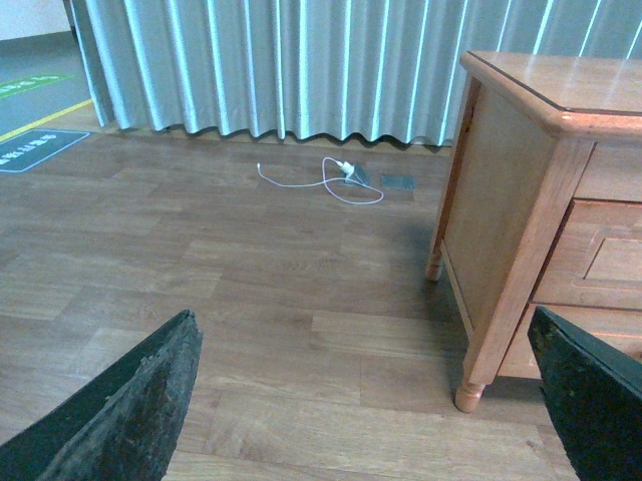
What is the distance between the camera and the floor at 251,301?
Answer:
91.5 cm
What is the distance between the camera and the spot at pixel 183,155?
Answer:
159.5 cm
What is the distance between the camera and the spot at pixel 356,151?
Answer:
170.1 cm
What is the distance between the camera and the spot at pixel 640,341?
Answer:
54.0 cm
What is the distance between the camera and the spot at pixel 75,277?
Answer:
96.2 cm
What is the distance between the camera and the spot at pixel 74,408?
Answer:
6.7 cm
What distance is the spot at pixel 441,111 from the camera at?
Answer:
164.6 cm
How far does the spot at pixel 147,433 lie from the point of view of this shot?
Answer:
7.9 cm
